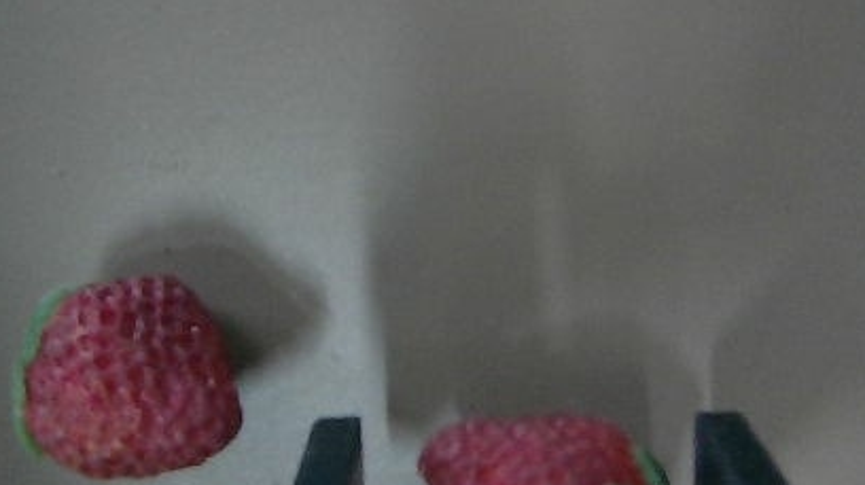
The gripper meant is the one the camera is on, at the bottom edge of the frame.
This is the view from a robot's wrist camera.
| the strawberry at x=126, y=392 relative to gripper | 0.06 m to the left / 0.02 m up / 0.01 m back |
